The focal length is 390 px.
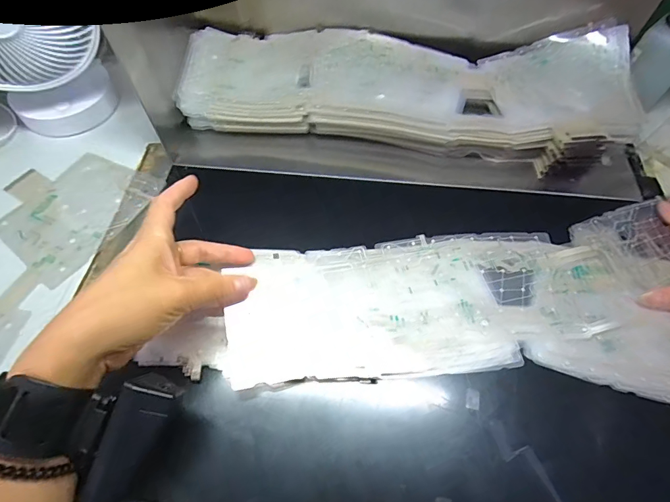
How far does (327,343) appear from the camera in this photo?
299mm

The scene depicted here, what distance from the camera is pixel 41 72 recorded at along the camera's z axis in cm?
36.5

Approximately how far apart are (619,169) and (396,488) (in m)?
0.38

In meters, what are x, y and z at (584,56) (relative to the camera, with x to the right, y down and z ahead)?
(0.262, -0.204, 0.413)

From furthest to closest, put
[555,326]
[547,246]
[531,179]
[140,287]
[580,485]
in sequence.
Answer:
1. [531,179]
2. [547,246]
3. [555,326]
4. [580,485]
5. [140,287]

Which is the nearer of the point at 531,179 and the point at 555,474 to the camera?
the point at 555,474

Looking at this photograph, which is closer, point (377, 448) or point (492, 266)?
point (377, 448)

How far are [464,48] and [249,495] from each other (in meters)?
0.48

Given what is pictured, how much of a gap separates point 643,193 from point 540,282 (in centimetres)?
17.1

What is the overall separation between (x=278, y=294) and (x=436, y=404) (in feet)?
0.47

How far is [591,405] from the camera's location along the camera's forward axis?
0.29 meters

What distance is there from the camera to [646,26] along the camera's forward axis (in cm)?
40.9

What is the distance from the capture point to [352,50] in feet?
1.38

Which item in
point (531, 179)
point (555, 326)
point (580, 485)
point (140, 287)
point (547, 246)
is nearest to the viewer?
point (140, 287)

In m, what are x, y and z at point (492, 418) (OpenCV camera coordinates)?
(0.113, 0.121, 0.283)

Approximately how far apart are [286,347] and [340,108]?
24.1 cm

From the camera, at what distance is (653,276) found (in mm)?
340

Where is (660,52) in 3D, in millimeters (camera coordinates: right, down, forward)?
(341, -208, 412)

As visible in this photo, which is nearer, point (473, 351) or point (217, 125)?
point (473, 351)

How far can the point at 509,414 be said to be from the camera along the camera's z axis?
0.934ft

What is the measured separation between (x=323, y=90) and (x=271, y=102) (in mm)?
55

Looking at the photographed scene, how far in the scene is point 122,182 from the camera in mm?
391

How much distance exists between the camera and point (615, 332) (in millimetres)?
309
